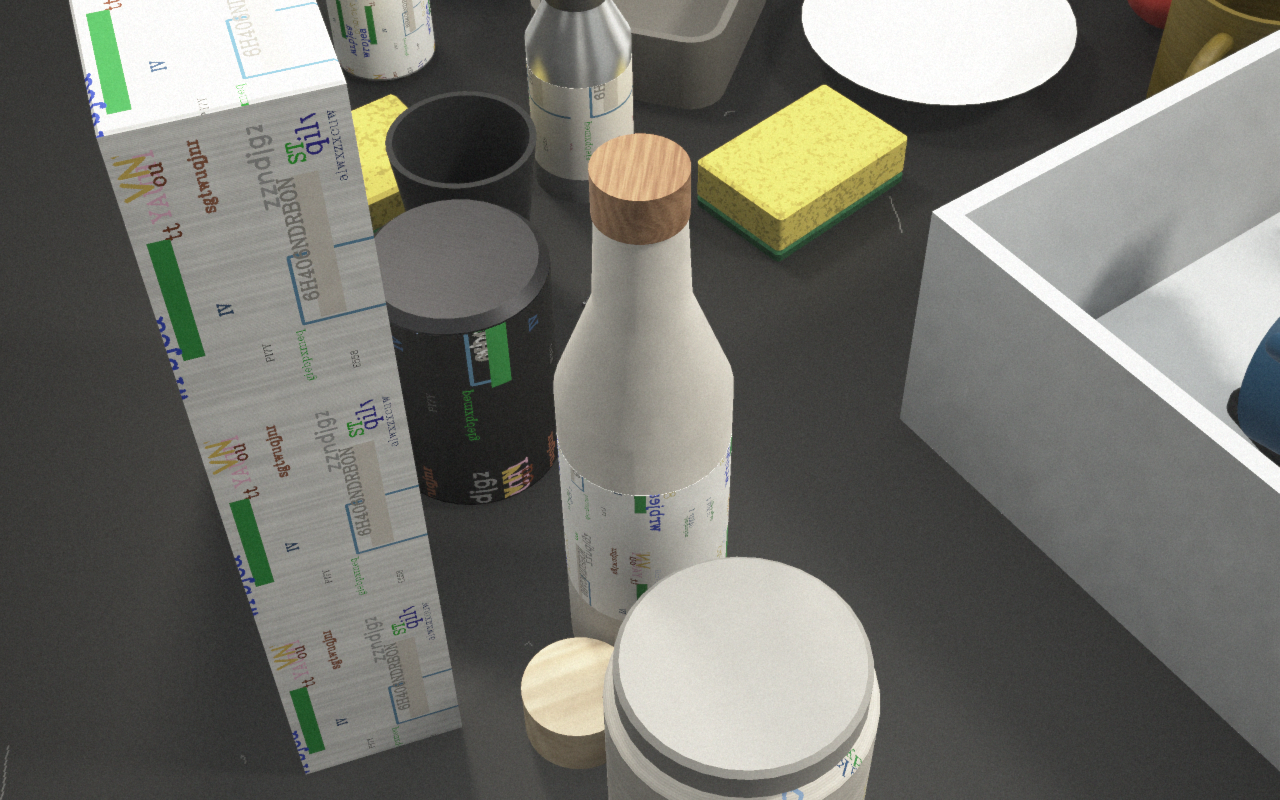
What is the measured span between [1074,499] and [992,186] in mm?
125

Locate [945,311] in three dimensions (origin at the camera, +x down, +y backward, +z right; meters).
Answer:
(-0.035, -0.656, 0.120)

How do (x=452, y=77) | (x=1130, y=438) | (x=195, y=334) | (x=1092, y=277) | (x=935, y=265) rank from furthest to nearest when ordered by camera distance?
(x=452, y=77), (x=1092, y=277), (x=935, y=265), (x=1130, y=438), (x=195, y=334)

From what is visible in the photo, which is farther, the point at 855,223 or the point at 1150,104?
the point at 855,223

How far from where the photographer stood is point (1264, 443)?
672 mm

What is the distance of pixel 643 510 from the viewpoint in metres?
0.556

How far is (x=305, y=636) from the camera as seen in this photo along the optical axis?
55.1 centimetres

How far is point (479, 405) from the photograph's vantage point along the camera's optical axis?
25.37 inches

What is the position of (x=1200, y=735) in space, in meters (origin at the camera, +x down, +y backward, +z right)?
(0.125, -0.618, 0.208)

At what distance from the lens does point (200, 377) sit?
45.3 centimetres

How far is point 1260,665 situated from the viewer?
1.934 ft

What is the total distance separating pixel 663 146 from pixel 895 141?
1.107 feet

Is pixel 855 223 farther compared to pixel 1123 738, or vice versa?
pixel 855 223

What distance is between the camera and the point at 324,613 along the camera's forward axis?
21.49 inches

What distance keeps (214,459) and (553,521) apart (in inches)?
9.07

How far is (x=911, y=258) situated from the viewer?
0.790 m

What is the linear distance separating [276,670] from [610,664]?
0.114 meters
